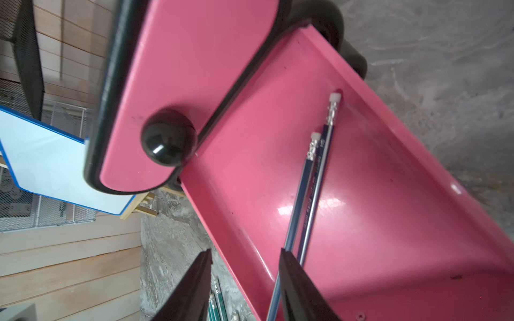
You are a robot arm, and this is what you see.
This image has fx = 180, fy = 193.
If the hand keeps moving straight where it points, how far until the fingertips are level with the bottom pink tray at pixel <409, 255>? The bottom pink tray at pixel <409, 255> is 18 mm ahead.
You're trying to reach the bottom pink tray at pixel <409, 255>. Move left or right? That's right.
